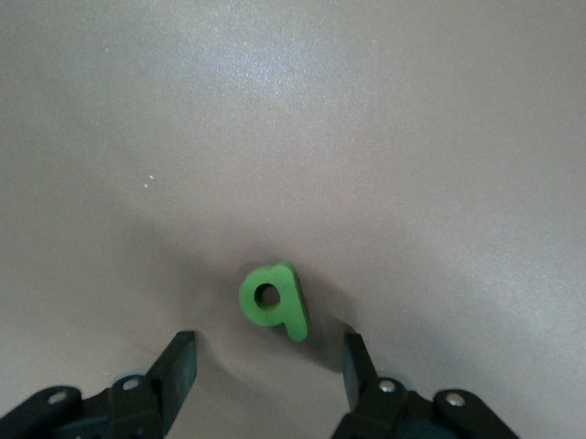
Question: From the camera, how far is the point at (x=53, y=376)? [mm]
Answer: Approximately 158 mm

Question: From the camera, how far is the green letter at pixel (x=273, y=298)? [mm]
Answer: Approximately 150 mm

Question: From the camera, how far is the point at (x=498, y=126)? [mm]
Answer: Approximately 141 mm

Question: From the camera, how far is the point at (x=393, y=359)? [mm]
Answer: Approximately 153 mm

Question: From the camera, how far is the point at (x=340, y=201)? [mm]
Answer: Approximately 146 mm

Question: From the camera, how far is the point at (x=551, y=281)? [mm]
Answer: Approximately 148 mm

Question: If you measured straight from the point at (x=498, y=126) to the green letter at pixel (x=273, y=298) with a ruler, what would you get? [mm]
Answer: Approximately 116 mm

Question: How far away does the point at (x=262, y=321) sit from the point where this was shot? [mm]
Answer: Approximately 145 mm

